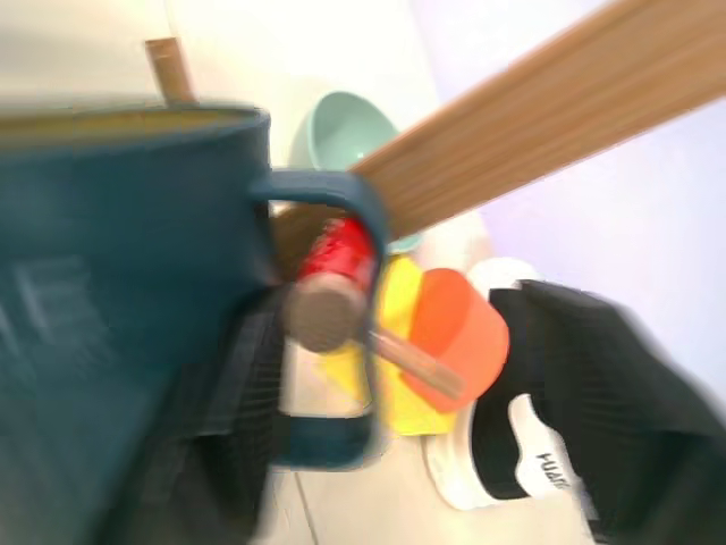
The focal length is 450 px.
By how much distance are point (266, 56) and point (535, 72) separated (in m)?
0.35

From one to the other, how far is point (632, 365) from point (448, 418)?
0.888 ft

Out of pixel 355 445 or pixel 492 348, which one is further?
pixel 492 348

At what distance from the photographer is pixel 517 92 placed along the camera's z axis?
0.08 metres

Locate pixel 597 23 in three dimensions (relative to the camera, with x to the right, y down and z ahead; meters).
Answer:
(0.039, -0.041, 0.073)

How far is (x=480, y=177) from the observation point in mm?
93

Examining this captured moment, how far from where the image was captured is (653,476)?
6.3cm

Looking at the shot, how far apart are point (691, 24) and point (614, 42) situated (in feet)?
0.03

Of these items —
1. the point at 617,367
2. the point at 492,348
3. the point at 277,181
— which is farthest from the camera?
the point at 492,348

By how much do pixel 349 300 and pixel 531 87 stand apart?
0.167 feet

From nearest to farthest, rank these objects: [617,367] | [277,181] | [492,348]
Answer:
[617,367], [277,181], [492,348]

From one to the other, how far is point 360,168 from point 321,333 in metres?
0.04

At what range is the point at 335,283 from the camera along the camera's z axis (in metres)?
0.09

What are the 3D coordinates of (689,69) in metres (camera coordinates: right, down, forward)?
(0.054, -0.033, 0.072)

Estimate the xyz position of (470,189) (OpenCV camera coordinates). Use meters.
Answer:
(0.024, -0.018, 0.096)

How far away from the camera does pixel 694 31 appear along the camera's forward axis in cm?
6.9

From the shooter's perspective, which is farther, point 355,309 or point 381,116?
point 381,116

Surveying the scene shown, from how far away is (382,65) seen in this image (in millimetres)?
524

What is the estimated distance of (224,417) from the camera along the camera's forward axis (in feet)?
0.20

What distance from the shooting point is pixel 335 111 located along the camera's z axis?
34.1cm

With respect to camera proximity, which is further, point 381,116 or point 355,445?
point 381,116

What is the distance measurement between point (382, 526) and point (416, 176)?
28.3 cm

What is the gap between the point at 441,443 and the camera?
0.34m
